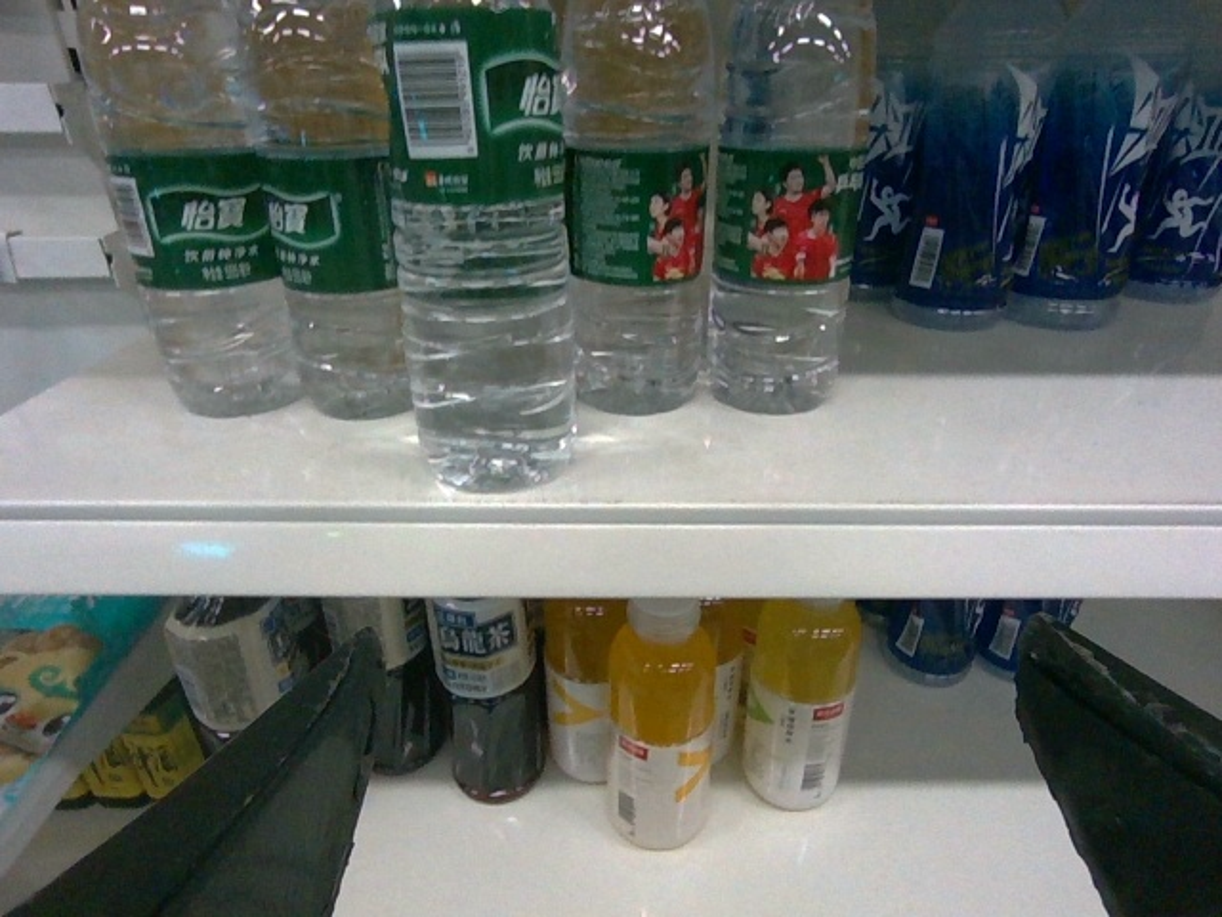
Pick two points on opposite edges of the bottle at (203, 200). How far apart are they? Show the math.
True size ≈ 5.8 cm
Opposite edges: (117, 216), (259, 190)
Apparent size = √((259 - 117)² + (216 - 190)²) = 144 px
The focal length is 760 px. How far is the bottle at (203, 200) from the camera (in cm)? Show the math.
Depth = focal length × true size / apparent size = 760 × 5.8 / 144 = 30.6 cm
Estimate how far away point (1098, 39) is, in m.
0.410
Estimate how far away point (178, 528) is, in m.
0.286
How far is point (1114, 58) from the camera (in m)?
0.408
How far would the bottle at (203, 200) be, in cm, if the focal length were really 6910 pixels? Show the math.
Depth = focal length × true size / apparent size = 6910 × 5.8 / 144 = 278.3 cm
